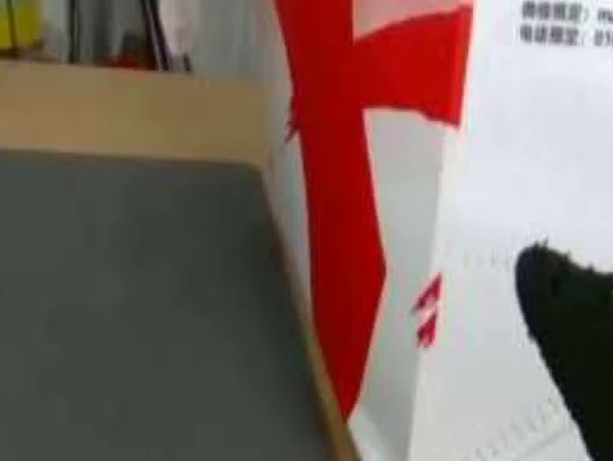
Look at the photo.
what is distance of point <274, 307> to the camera 46.3 centimeters
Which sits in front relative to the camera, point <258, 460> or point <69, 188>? point <258, 460>
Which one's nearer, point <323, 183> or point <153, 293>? point <323, 183>
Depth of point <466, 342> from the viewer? 30.3 centimeters
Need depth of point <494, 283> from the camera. 29.7 centimeters
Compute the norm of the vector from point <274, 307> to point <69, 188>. 19.0 centimeters
